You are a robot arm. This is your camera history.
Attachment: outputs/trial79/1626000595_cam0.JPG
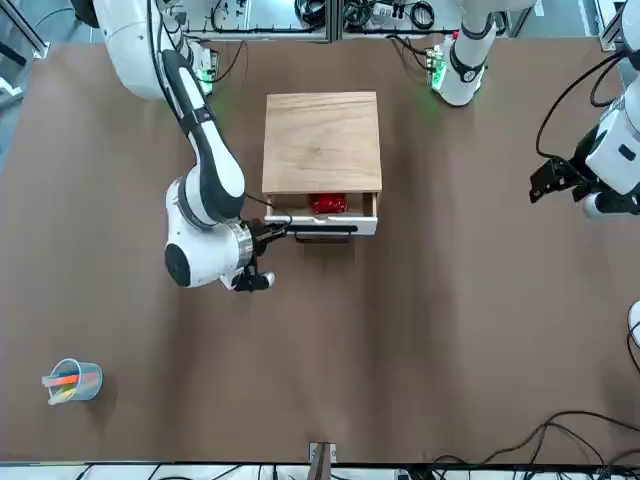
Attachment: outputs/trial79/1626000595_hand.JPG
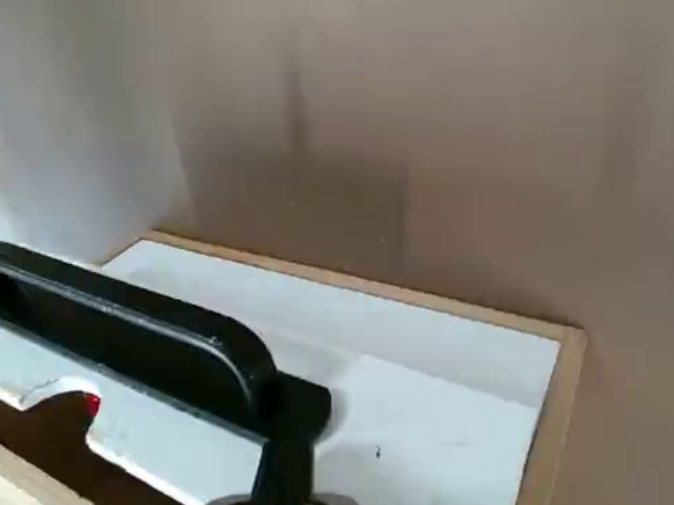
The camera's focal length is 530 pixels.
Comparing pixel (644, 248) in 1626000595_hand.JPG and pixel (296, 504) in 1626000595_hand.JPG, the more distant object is pixel (644, 248) in 1626000595_hand.JPG.
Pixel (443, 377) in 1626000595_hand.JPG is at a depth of 0.257 meters.
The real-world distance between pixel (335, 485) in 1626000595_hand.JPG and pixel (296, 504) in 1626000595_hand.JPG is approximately 0.090 meters.
